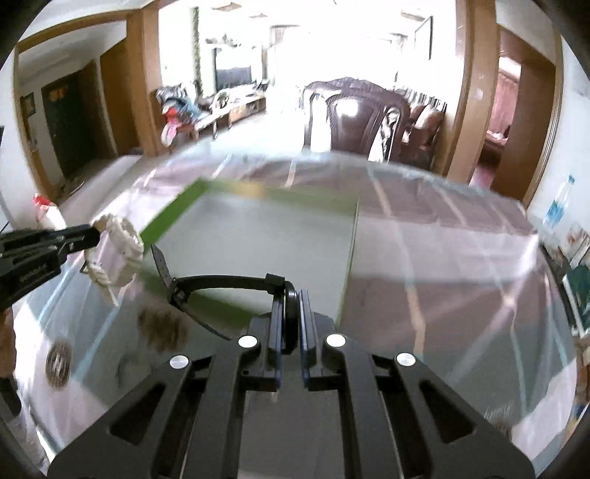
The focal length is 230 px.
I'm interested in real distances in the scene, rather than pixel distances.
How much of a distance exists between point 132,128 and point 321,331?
4033 millimetres

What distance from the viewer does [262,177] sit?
1.696ft

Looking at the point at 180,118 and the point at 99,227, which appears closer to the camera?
the point at 99,227

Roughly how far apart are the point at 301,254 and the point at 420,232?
23.7 centimetres

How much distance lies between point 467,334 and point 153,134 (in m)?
3.56

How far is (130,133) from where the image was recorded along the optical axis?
8.947ft

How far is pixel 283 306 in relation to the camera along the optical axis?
112 millimetres

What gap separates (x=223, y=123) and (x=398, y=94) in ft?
11.05

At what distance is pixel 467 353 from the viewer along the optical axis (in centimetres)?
20.6

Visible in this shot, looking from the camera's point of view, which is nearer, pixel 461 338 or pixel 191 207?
pixel 461 338

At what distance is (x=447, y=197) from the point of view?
0.48 metres

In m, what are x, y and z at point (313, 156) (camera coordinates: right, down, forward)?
(0.063, -0.240, 0.619)

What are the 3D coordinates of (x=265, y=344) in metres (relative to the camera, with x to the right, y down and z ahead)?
(-0.010, 0.039, 0.079)

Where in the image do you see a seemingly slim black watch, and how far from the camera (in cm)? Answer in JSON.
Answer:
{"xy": [221, 282], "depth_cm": 14.0}

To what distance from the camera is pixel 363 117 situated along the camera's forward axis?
80.0 cm

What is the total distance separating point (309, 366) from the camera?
0.225 ft

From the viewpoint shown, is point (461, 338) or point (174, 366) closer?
point (174, 366)

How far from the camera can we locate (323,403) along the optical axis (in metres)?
0.19
